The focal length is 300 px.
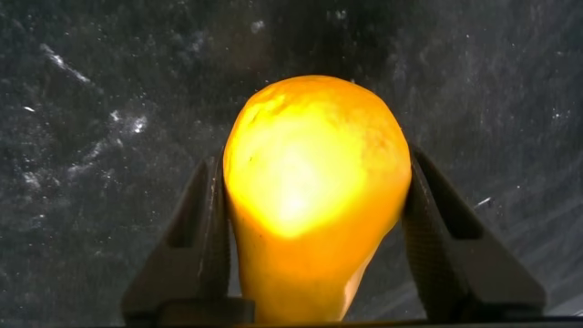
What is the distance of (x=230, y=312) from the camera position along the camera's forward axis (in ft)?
0.23

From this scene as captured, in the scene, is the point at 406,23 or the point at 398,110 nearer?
the point at 406,23

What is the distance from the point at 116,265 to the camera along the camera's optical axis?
158 millimetres

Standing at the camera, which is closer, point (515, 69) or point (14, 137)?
point (14, 137)

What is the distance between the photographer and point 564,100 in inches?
7.49

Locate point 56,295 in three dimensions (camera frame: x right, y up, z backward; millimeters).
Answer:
(-123, -71, -157)

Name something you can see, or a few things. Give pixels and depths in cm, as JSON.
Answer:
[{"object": "yellow pear", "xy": [314, 196], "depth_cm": 8.2}]

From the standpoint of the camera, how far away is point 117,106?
0.399ft

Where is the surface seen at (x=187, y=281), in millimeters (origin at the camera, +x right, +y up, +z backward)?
(-25, -30, -74)

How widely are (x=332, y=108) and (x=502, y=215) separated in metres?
0.22

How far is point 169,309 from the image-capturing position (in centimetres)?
6.8

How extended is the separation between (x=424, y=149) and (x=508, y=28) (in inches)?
2.98

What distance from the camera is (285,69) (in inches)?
5.25

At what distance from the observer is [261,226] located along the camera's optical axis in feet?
0.29

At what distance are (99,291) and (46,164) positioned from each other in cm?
8.0

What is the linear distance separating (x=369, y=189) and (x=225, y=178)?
48 millimetres

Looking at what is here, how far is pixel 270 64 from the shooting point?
0.13 m

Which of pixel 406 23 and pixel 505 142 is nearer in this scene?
pixel 406 23
